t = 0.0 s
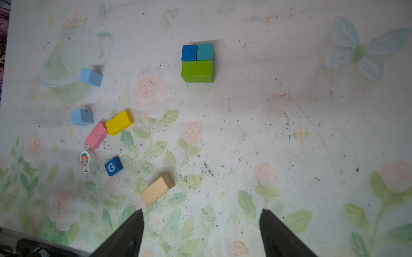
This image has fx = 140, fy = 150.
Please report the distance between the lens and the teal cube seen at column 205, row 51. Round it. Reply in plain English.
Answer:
Measured from the camera, the teal cube seen at column 205, row 51 is 27 centimeters away.
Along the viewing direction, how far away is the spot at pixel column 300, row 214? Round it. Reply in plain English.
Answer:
The range from the camera to the spot at pixel column 300, row 214 is 25 centimeters.
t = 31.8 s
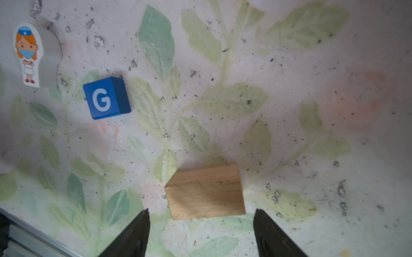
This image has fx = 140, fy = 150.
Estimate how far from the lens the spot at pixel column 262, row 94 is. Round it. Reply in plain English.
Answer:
The spot at pixel column 262, row 94 sits 12 centimeters from the camera.
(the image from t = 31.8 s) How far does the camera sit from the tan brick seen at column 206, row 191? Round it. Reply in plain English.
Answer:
From the lens, the tan brick seen at column 206, row 191 is about 11 centimeters away.
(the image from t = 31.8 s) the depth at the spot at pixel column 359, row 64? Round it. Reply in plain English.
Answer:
The camera is separated from the spot at pixel column 359, row 64 by 10 centimeters.
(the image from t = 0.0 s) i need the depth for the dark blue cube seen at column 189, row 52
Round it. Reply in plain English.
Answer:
The range from the camera to the dark blue cube seen at column 189, row 52 is 28 centimeters.
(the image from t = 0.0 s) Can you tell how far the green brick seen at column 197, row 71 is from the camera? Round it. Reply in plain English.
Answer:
Along the camera's viewing axis, the green brick seen at column 197, row 71 is 27 centimeters out.
